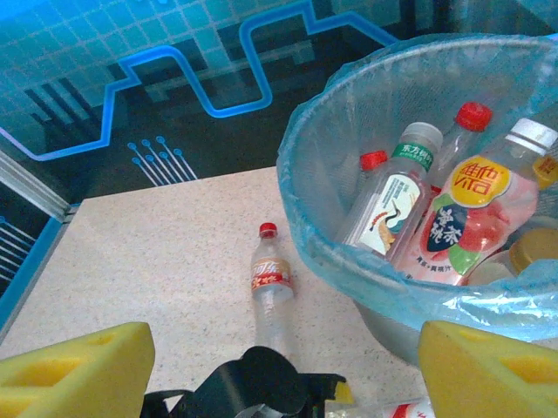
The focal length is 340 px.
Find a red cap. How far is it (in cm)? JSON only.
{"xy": [473, 117], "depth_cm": 33.4}
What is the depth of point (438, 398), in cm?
8.4
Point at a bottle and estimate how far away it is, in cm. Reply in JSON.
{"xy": [382, 219], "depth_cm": 30.4}
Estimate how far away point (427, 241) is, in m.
0.301
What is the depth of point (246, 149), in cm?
69.9
